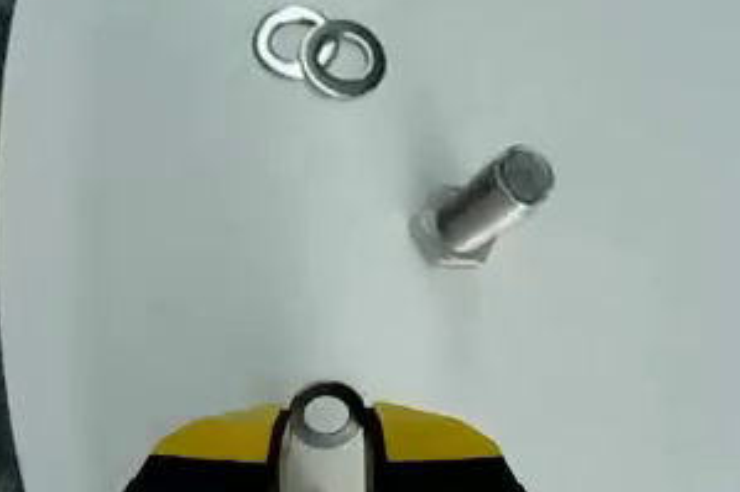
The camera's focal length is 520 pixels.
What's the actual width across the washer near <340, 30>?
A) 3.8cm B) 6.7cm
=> A
